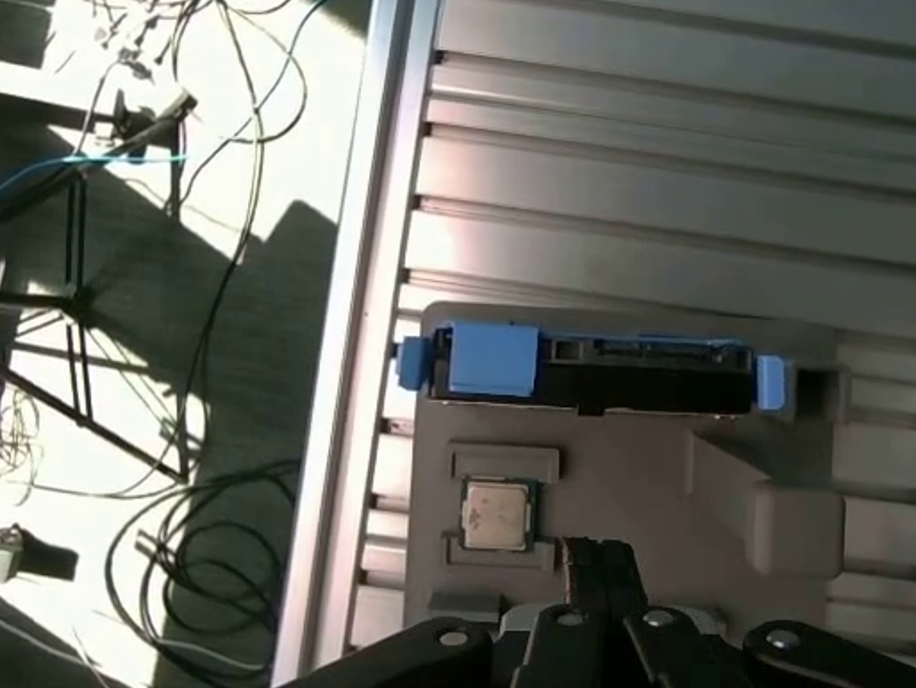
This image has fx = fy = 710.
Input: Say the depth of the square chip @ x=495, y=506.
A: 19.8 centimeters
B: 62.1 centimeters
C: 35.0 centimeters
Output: C
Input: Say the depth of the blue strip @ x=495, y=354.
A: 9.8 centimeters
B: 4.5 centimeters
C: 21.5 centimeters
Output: C
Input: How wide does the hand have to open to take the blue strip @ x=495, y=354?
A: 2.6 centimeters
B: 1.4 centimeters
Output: A
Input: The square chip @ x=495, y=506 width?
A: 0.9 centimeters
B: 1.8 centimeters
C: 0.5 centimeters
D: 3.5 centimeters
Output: D
